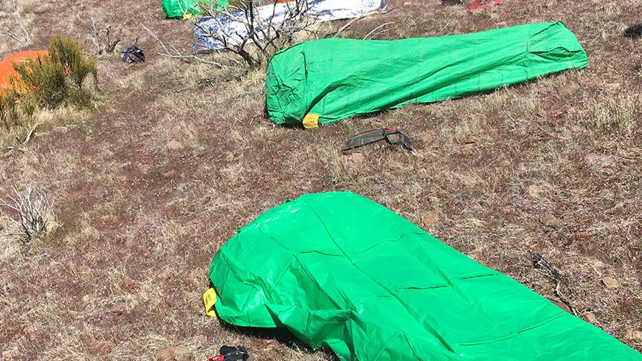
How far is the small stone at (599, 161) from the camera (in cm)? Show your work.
Edge pixels: (585, 158), (616, 160)
Actual size ≈ 29.0 cm
Apparent size = sqrt((616 - 585)^2 + (160 - 158)^2) = 31 px
Focal length ≈ 600 px
Distance from the camera = focal length * actual size / apparent size = 600 * 29.0 / 31 = 561.3 cm
